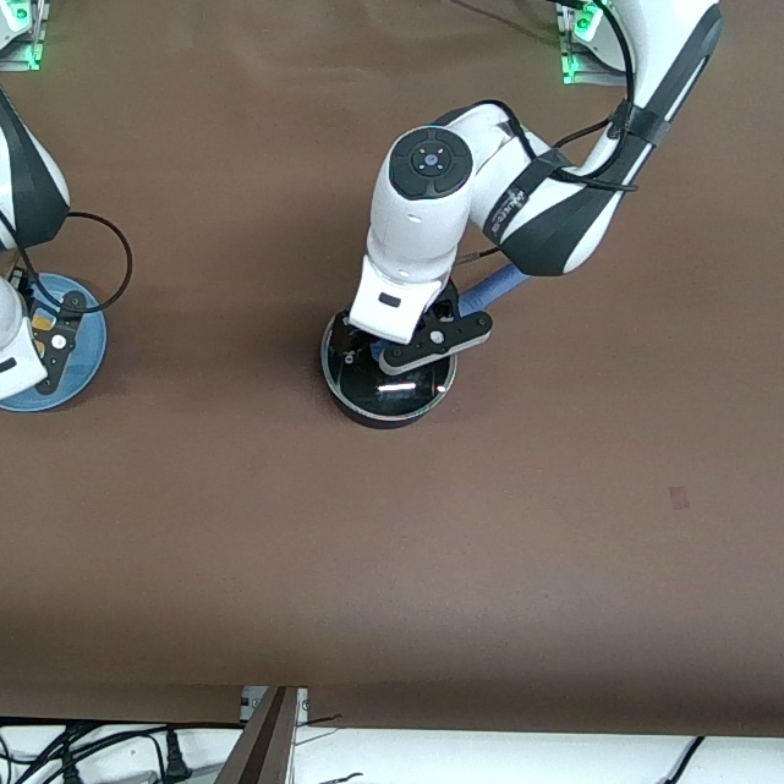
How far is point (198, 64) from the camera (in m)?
1.252
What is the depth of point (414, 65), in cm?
125.4
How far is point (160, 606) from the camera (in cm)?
99.8
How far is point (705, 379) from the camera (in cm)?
109.4
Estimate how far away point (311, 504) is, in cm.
103.8
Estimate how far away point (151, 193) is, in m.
1.187
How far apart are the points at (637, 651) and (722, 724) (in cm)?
12.2
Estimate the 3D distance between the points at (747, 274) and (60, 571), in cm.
103.2
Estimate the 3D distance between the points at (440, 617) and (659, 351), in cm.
47.6
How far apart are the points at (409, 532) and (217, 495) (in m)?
0.253
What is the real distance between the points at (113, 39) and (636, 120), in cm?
89.4
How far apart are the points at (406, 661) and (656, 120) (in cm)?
67.9
